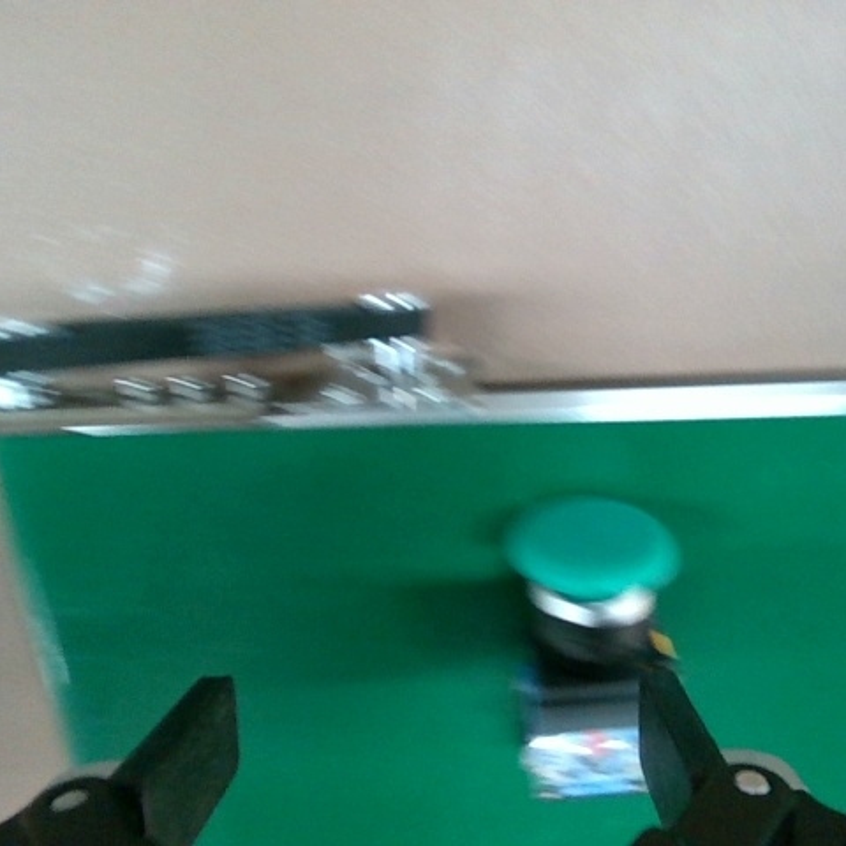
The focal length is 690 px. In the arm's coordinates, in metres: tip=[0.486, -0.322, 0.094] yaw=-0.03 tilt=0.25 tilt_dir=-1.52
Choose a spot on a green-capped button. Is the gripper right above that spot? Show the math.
Green-capped button: pixel (594, 547)
Going straight down, the gripper lands at: (446, 608)
Gap right in the picture ≈ 0.040 m
Gap up in the picture ≈ 0.023 m
Picture right, in the arm's axes = (cos(yaw), sin(yaw)) = (cos(-0.03), sin(-0.03)) = (1.000, -0.030)
Picture up, in the arm's axes = (-sin(yaw), cos(yaw)) = (0.030, 1.000)
Move = gap right · picture right + gap up · picture up = 0.040 · (1.000, -0.030) + 0.023 · (0.030, 1.000) = (0.041, 0.022) m
New position = tip + move = (0.486, -0.322) + (0.041, 0.022) = (0.527, -0.300) m
Length of the move = √(0.041² + 0.022²) = 0.047 m
Lined up (within 0.02 m)? 0.047 ≥ 0.02, so no
